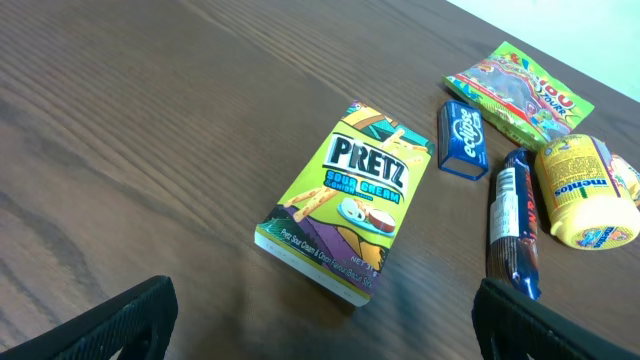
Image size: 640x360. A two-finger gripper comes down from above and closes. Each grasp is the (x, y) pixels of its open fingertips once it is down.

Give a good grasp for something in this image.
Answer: [[467, 186], [539, 244]]

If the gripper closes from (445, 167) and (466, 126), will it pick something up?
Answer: No

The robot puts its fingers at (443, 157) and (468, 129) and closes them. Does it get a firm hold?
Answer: No

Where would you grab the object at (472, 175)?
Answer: [[422, 135], [489, 155]]

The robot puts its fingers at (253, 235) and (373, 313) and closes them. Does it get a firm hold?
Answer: No

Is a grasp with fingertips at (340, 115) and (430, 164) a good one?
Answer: No

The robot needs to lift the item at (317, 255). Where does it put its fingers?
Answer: [[302, 162], [405, 223]]

